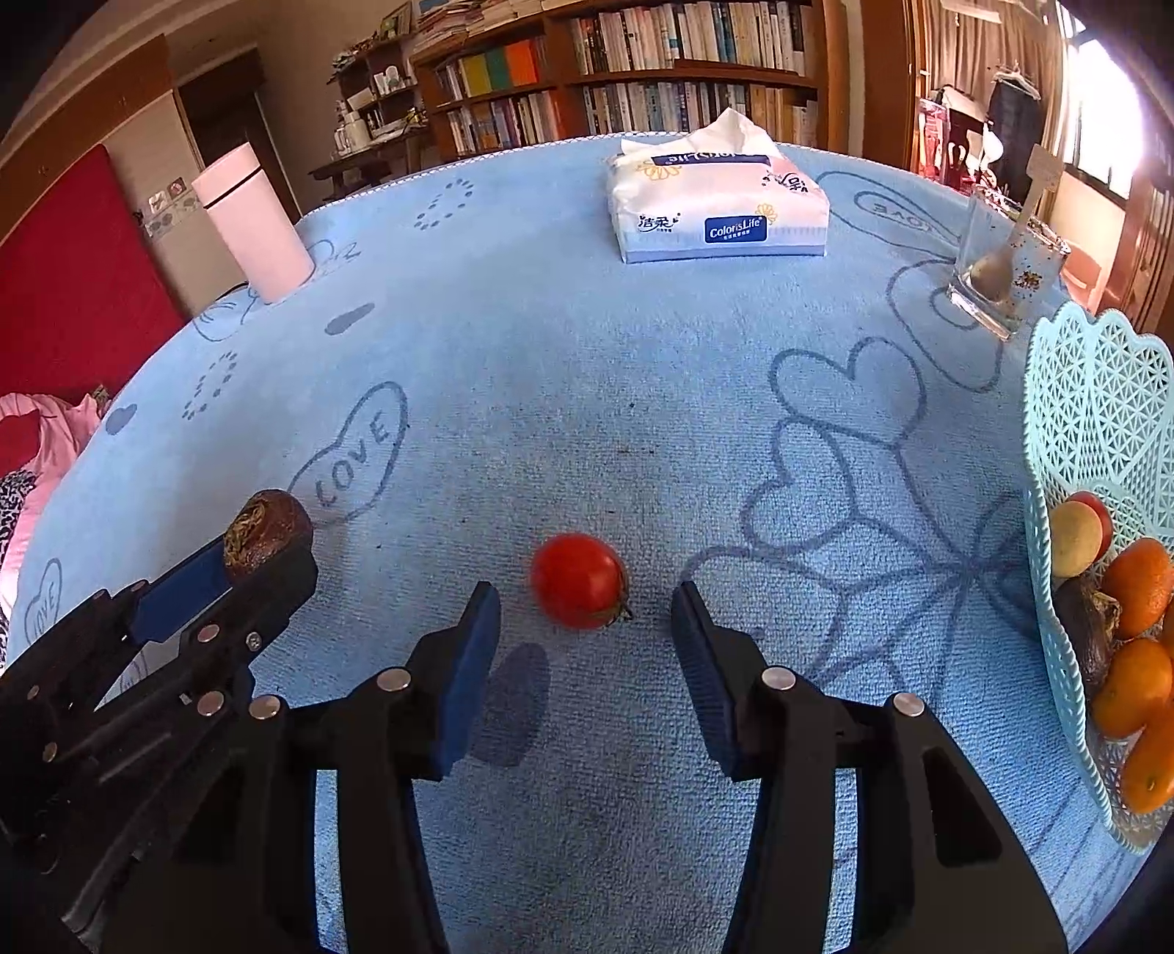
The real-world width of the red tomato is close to 1.0 inches.
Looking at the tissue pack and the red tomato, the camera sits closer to the red tomato.
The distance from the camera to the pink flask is 10.6 inches.
